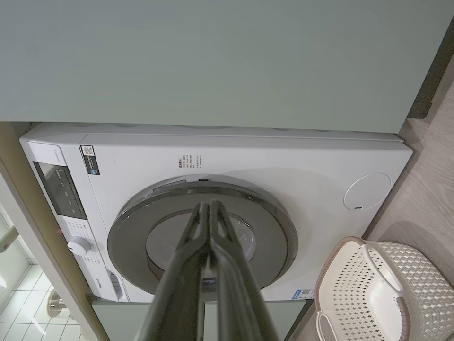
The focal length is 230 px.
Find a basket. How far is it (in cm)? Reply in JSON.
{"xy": [388, 300], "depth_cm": 56.0}
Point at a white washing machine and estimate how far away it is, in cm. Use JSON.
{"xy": [301, 183], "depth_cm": 50.4}
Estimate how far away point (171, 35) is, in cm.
34.7
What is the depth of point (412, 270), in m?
0.410
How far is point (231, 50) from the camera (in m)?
0.361
